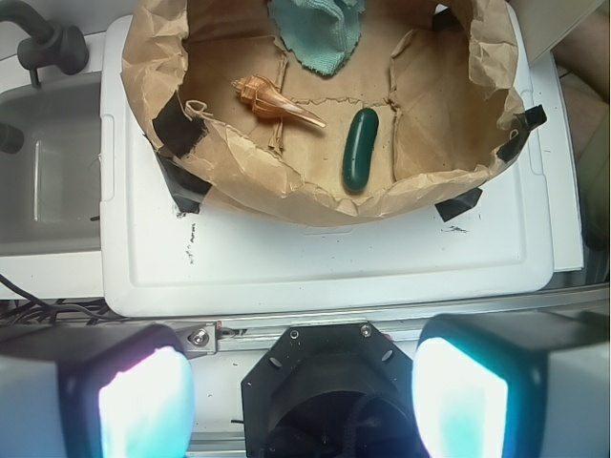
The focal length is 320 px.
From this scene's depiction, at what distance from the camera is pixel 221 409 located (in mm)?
290

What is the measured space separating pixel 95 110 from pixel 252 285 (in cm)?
27.7

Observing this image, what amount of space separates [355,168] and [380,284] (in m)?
0.10

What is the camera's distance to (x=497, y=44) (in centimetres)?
18.6

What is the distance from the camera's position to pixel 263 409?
10.02 inches

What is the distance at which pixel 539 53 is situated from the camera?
26.7 cm

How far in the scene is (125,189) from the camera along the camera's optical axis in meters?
0.29

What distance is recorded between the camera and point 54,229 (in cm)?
37.0

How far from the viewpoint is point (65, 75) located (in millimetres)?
319

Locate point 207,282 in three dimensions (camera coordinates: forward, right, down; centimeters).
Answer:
(28.6, -7.5, 4.5)

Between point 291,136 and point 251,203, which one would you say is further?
point 291,136

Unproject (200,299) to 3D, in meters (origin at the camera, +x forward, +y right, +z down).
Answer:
(0.285, -0.081, 0.059)

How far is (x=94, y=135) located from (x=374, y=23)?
1.112 feet

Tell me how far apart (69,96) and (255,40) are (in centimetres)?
21.9

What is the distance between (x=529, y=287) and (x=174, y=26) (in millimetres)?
354

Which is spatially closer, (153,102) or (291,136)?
(153,102)

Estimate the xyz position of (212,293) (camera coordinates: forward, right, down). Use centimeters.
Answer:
(28.5, -7.1, 5.4)

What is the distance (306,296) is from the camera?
0.923 feet

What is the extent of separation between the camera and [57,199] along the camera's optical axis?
37.8 cm

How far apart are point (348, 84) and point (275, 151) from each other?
0.322 ft

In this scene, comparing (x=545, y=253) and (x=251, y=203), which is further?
(x=545, y=253)
